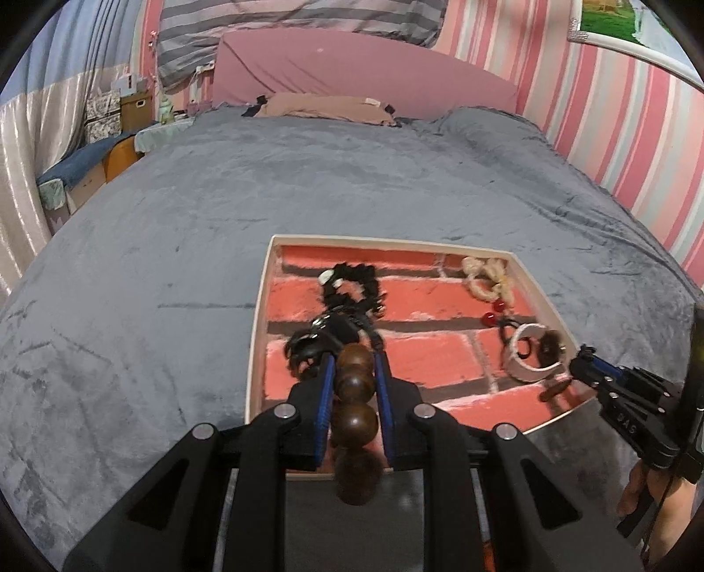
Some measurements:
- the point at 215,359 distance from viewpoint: 8 in
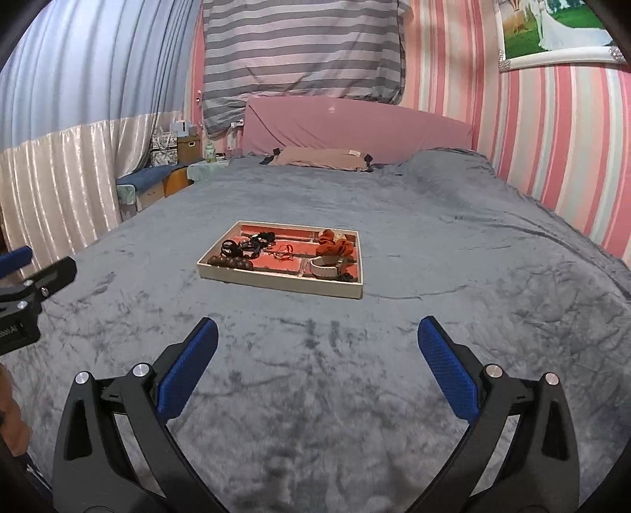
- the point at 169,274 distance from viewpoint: 18 in
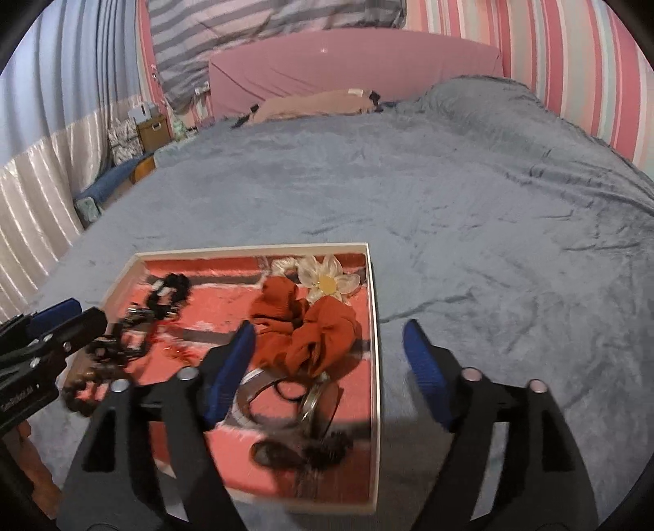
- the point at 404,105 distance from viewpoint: 46 in
